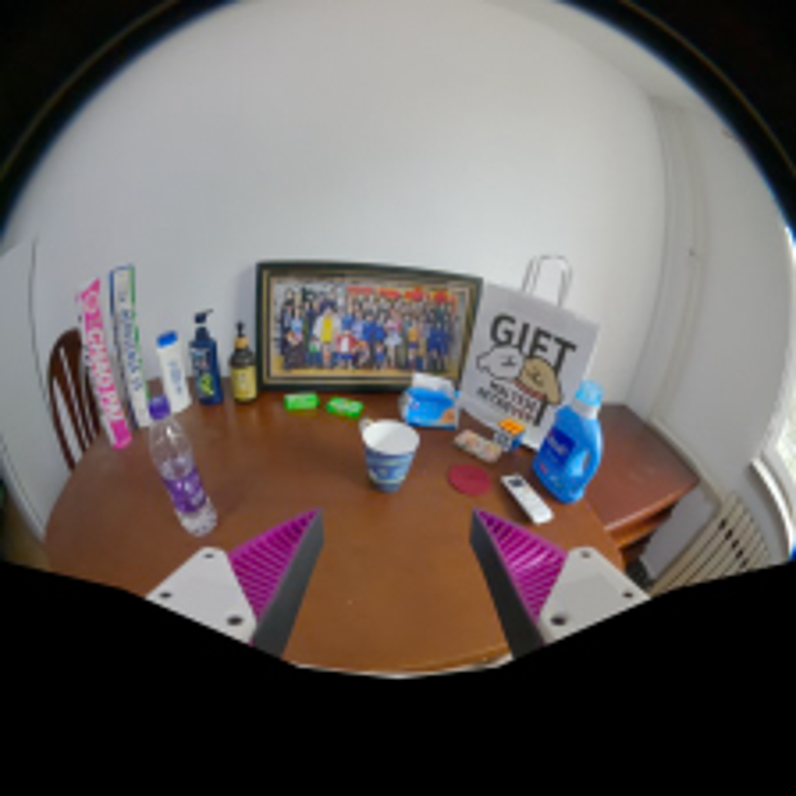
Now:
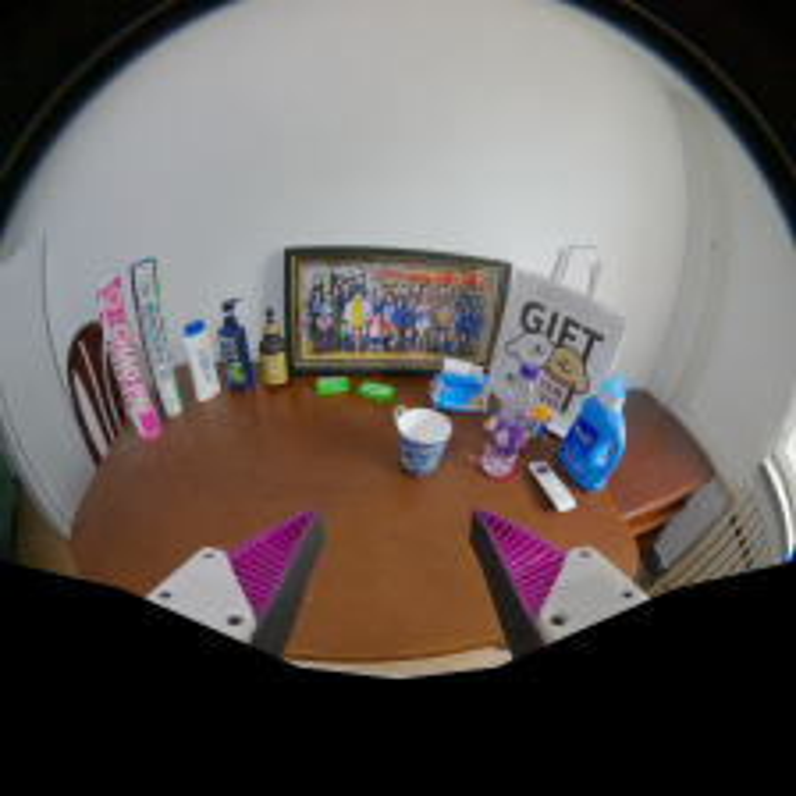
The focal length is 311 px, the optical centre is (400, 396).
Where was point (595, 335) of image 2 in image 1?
[567, 345]
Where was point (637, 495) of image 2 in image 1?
[619, 506]
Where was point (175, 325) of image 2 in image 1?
[149, 334]
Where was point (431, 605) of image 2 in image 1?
[401, 622]
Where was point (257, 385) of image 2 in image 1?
[227, 399]
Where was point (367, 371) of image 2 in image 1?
[336, 387]
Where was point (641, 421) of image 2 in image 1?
[619, 434]
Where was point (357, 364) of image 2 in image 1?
[326, 380]
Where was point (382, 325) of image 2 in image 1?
[351, 340]
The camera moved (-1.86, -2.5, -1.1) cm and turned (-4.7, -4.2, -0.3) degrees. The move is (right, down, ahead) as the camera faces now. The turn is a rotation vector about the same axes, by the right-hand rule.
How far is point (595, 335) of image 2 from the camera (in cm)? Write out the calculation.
In image 1: (567, 345)
Lens distortion: too large to triangulate
Estimated depth ≈ 55.5 cm
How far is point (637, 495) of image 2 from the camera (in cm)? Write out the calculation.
In image 1: (619, 506)
Lens distortion: too large to triangulate
Estimated depth ≈ 61.5 cm
